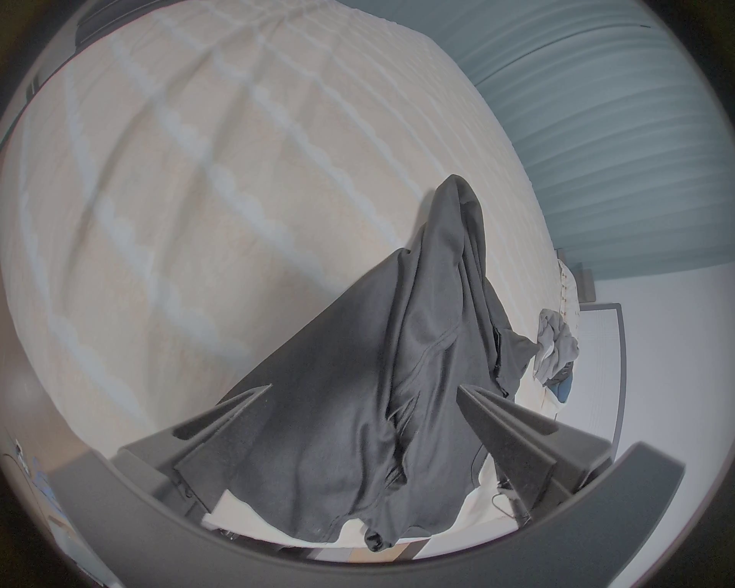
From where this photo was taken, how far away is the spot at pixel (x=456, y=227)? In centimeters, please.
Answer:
19.0 centimeters
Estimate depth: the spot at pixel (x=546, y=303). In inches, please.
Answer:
22.6 inches
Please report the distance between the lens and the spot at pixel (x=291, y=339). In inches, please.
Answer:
4.8 inches
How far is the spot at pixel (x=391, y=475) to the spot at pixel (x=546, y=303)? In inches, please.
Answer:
30.6 inches
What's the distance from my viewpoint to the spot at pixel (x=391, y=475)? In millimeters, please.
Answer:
147 millimeters
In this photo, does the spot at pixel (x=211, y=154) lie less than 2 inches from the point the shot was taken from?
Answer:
Nope
